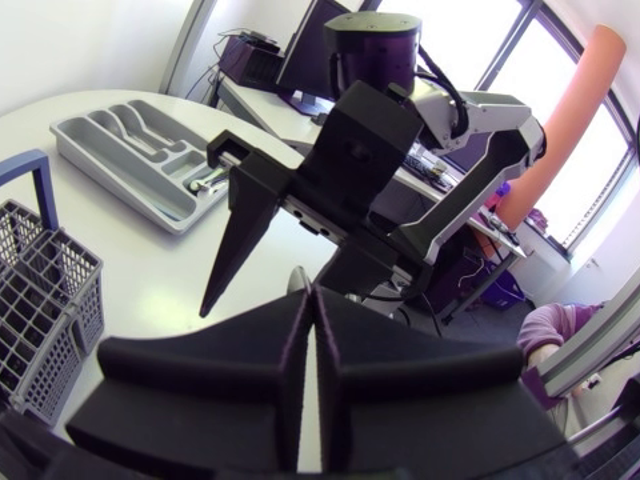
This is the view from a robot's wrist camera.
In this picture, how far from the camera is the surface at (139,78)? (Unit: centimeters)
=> I'd say 90.6cm.
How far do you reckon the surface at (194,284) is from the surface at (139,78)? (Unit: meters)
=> 1.007m or so.
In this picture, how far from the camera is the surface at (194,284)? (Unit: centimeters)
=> Close to 40.2cm.
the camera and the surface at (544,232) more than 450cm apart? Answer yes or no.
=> no
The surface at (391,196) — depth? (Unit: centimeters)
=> Close to 236.9cm.
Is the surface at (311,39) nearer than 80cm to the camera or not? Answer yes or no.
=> no
